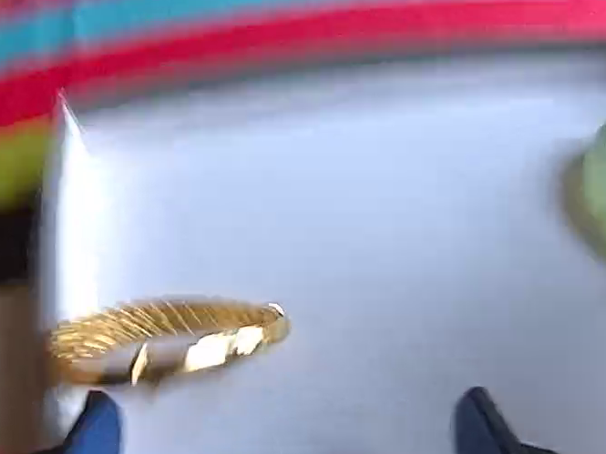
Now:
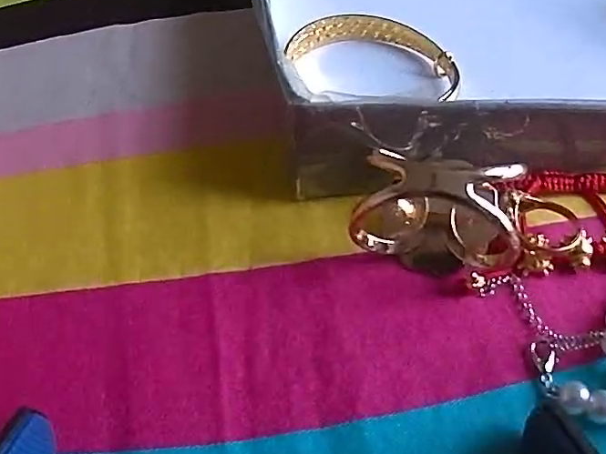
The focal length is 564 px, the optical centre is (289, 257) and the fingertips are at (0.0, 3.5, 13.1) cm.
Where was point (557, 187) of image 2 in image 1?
out of view
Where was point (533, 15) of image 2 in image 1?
[432, 216]
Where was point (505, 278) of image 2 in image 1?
out of view
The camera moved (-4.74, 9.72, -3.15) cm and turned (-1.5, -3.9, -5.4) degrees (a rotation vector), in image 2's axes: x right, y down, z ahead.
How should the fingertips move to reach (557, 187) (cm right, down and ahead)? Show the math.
Match in image 1: out of view, so can't triangulate
Depth ≈ 15.3 cm
Right of the camera ≈ 7.9 cm
Down from the camera ≈ -2.1 cm
Offset = (right, down, depth) - fingertips = (7.9, -2.1, 15.3) - (0.0, 3.5, 13.1) = (7.9, -5.6, 2.2) cm
Would closing now pinch that exact spot? no
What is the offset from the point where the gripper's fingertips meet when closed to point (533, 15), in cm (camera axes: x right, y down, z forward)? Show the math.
Match in image 1: (432, 216)
Lens distortion: too large to triangulate
Depth ≈ 21.6 cm
Right of the camera ≈ 10.8 cm
Down from the camera ≈ -10.8 cm
Offset = (right, down, depth) - fingertips = (10.8, -10.8, 21.6) - (0.0, 3.5, 13.1) = (10.8, -14.3, 8.5) cm
Would closing now pinch that exact spot? no
